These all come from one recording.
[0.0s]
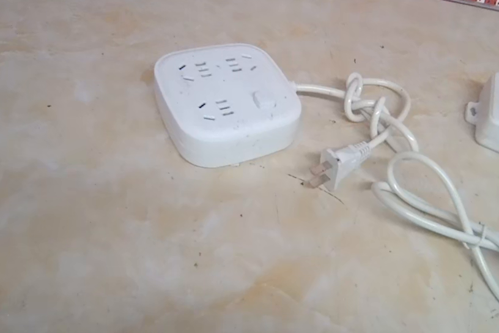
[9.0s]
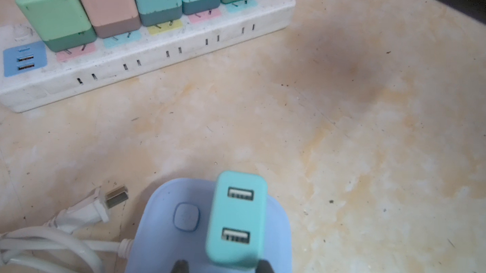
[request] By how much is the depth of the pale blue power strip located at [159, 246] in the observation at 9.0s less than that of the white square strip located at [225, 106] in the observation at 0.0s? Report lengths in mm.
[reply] 160 mm
